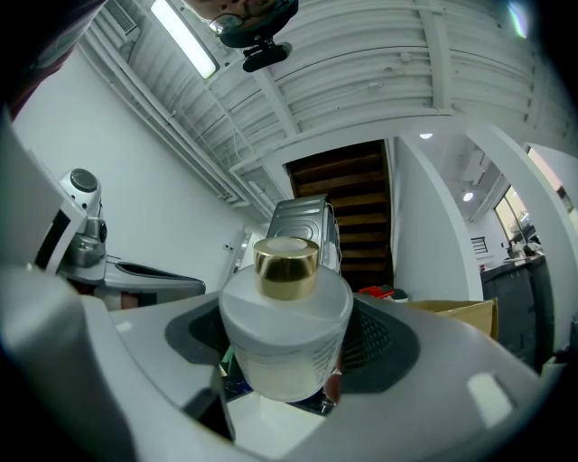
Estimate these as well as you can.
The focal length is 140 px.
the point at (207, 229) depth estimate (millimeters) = 2020
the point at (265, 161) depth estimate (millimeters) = 1627
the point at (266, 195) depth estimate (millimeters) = 2182
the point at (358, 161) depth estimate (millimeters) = 1391
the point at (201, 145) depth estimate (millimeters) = 1748
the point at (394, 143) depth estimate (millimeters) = 1182
